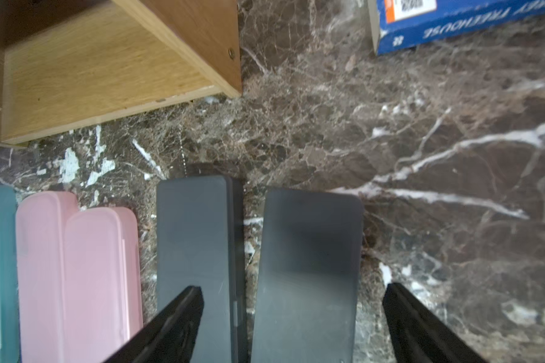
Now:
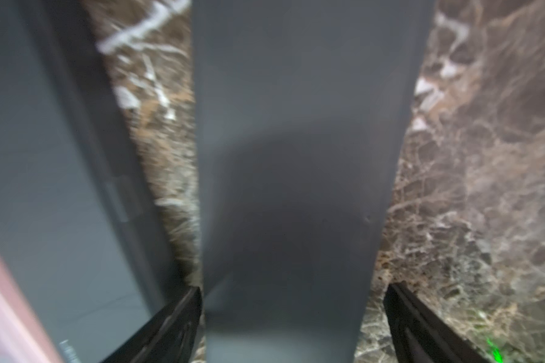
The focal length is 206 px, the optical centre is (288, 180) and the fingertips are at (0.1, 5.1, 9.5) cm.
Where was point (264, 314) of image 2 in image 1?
out of view
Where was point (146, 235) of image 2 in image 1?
[240, 335]
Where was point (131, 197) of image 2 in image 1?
[240, 310]
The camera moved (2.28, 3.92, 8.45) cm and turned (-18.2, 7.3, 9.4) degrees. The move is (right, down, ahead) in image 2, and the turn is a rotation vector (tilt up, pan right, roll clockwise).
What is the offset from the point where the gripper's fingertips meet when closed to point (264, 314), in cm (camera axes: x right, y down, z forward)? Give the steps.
Match in image 1: out of view, so can't triangulate
Depth by eye ≈ 11.2 cm
Right of the camera ≈ -1.3 cm
Down from the camera ≈ 6.8 cm
Offset = (right, down, depth) - fingertips = (-1.3, 6.8, 11.2) - (0.1, 5.1, 9.5) = (-1.4, 1.7, 1.7) cm
Between the fingers? no
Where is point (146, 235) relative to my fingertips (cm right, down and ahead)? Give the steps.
Match in image 1: (240, 335)
Lens distortion: small
With the camera's turn undone = (240, 335) rotated by (18.2, -7.3, -9.4) degrees = (240, 259)
Shift in x = 240 - 146 = 94 px
Pixels from centre = 240 - 288 = -48 px
Depth = (focal length · move right - pixels from centre · move ahead) / shift = (206 · 2.28 - (-48) · 8.45) / 94 = (469.68 - (-405.6)) / 94 = 875.28 / 94 = 9.3 cm
Right of the camera ≈ -6.5 cm
Down from the camera ≈ 2.3 cm
Offset = (right, down, depth) - fingertips = (-6.5, 2.3, 9.3) - (0.1, 5.1, 9.5) = (-6.6, -2.8, -0.2) cm
Between the fingers? no
